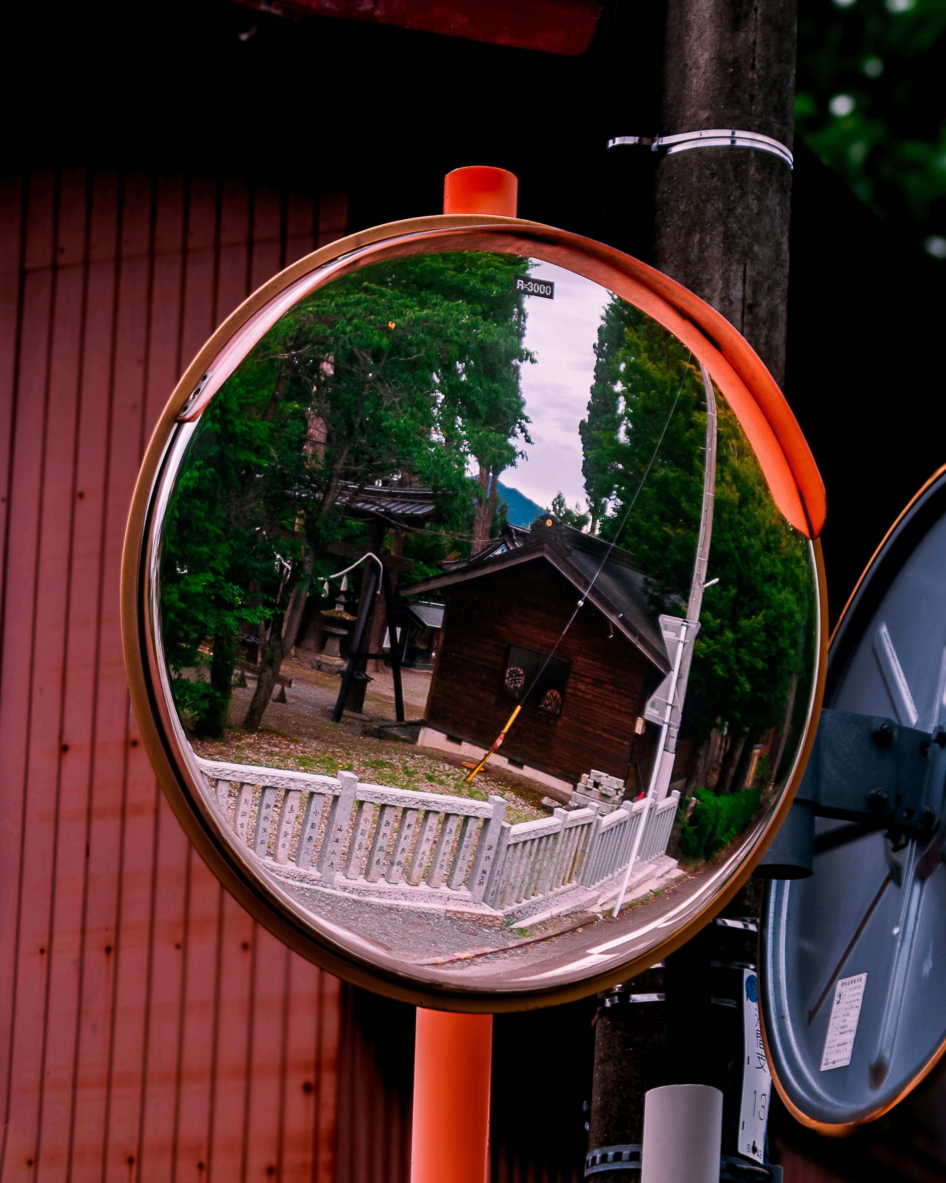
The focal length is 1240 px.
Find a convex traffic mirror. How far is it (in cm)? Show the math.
Pixel: (479, 612)
Opposite edges: (455, 221), (497, 1008)
Size in pixels = sqrt((497 - 455)**2 + (1008 - 221)**2) = 788 px
Actual size ~ 77.4 cm
Distance = focal length * actual size / size in pixels = 1240 * 77.4 / 788 = 121.8 cm
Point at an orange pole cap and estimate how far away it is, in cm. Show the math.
Pixel: (480, 192)
Opposite edges: (444, 189), (518, 193)
Size in pixels = sqrt((518 - 444)**2 + (193 - 189)**2) = 74 px
Actual size ~ 8.1 cm
Distance = focal length * actual size / size in pixels = 1240 * 8.1 / 74 = 135.7 cm
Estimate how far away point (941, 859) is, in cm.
143.4
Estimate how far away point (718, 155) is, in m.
1.617
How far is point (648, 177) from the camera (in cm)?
167.7
